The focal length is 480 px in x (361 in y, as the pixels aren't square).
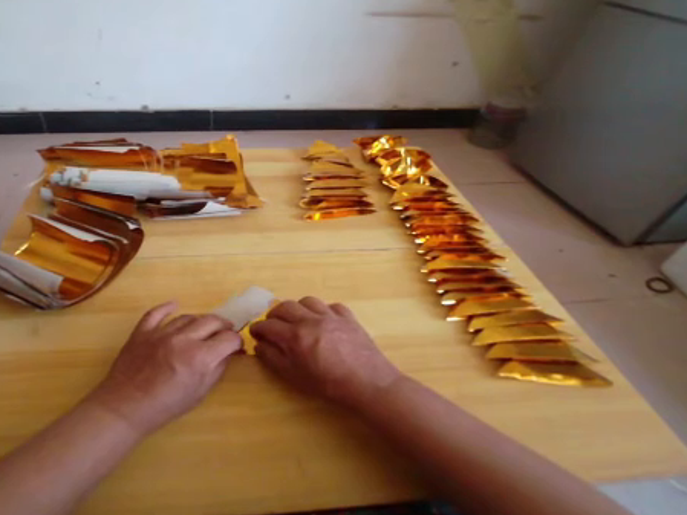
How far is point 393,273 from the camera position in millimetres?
566

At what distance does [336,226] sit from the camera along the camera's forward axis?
2.020ft

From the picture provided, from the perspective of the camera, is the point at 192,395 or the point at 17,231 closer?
the point at 192,395

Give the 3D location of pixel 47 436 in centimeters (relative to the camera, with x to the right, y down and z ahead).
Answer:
(-19.9, 15.8, 33.4)

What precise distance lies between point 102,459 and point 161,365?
8.0 centimetres

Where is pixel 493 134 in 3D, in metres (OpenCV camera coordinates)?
(0.616, -0.672, 2.011)

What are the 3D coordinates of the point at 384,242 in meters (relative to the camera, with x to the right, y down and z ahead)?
(0.048, -0.027, 0.604)

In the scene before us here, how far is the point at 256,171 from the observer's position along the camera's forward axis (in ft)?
2.226

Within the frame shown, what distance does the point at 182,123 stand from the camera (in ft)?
5.450

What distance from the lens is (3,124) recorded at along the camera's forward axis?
152.5 cm

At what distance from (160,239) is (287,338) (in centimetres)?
23.9

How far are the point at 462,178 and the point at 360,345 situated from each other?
1415mm

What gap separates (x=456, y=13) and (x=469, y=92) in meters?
0.404

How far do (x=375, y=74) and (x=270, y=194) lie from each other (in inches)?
50.69

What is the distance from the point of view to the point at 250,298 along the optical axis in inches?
19.81

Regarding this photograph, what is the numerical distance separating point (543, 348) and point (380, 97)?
1.527 m

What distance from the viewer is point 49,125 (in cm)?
155.1

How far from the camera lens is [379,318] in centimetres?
51.3

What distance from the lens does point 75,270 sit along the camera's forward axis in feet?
1.545

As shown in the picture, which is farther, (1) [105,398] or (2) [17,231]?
(2) [17,231]
